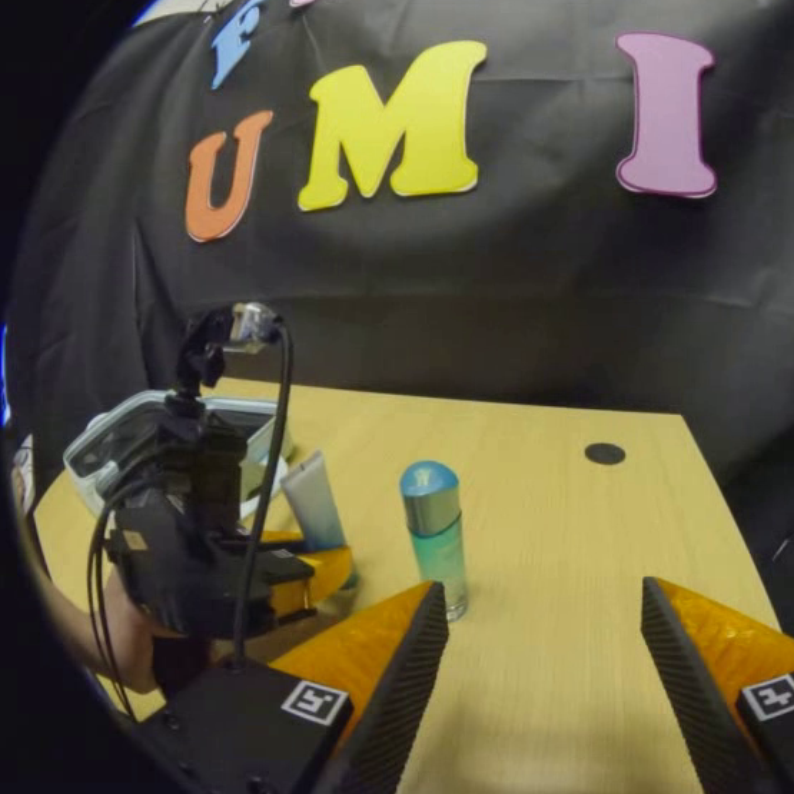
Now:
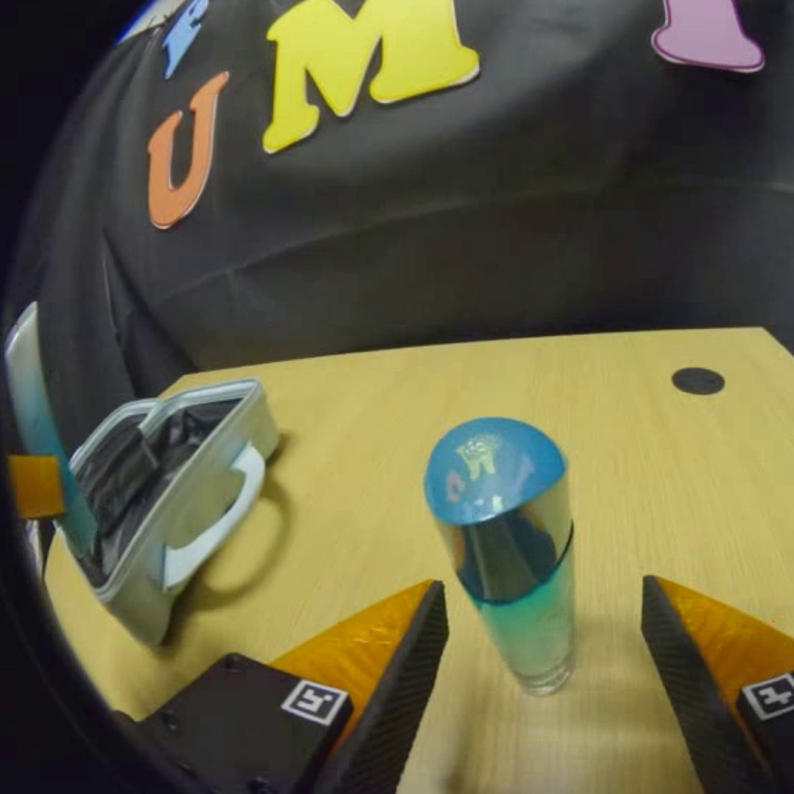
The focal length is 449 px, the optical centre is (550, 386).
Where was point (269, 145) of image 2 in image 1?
[303, 203]
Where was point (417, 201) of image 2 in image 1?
[417, 282]
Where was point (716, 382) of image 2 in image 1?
[618, 456]
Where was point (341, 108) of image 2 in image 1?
[365, 189]
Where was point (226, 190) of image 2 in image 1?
[261, 229]
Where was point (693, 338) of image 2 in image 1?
[613, 418]
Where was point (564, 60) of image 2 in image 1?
[548, 181]
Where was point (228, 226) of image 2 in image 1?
[258, 260]
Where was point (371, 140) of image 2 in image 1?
[386, 223]
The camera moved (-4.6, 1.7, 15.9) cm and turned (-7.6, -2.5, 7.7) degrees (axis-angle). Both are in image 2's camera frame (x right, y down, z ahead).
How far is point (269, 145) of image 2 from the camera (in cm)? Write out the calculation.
In image 1: (303, 203)
Lens distortion: too large to triangulate
Depth by eye: about 49.5 cm
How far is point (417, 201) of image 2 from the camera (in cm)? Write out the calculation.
In image 1: (417, 282)
Lens distortion: too large to triangulate
Depth by eye: about 53.1 cm
